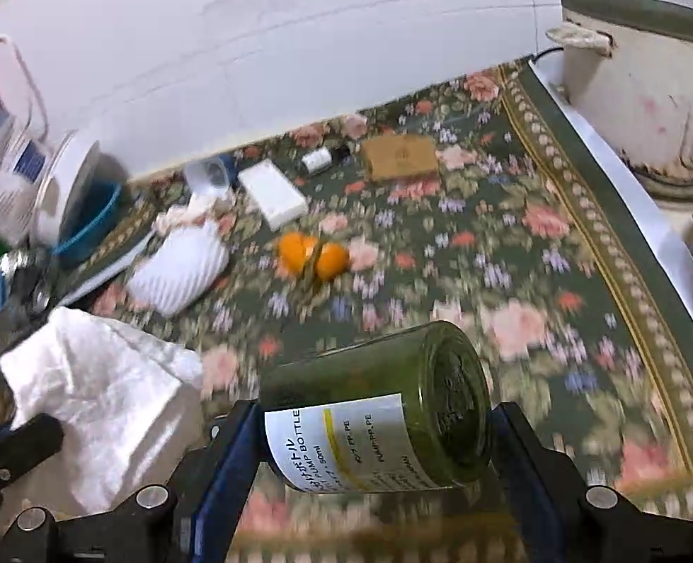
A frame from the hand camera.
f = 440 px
> which of point (37, 167) and point (213, 270) does the camera see from farther away
point (37, 167)
> If I'm looking through this camera, how far away is point (430, 442)? (in millimeters)
87 mm
> Identify whichever of point (535, 120) and point (616, 358) lies farther from the camera.
point (535, 120)
> How far off is point (37, 167) from point (213, 270)? (in millimeters)
364 mm
> Give the 3D distance separating point (430, 442) and point (535, 120). (in millimeters)
454 mm
> Point (32, 69) closer than 1000 mm to the lens?
yes
> Depth estimate for point (77, 54), please. (in millimeters)
492 mm
